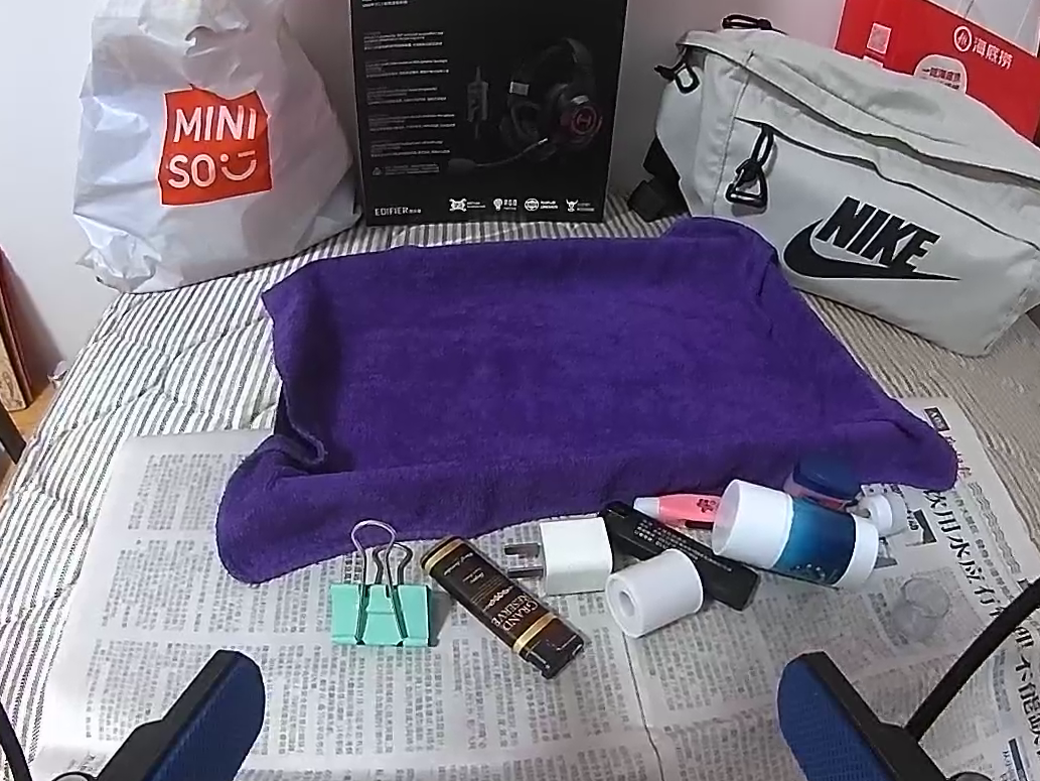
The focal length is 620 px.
[request] What gripper opening do I need for the white cap at pixel (657, 592)? No need to be exact.
[reply] 1 in
[request] Which is the far one, the purple towel at pixel (461, 387) or the green binder clip at pixel (372, 610)?
A) the green binder clip
B) the purple towel
[reply] B
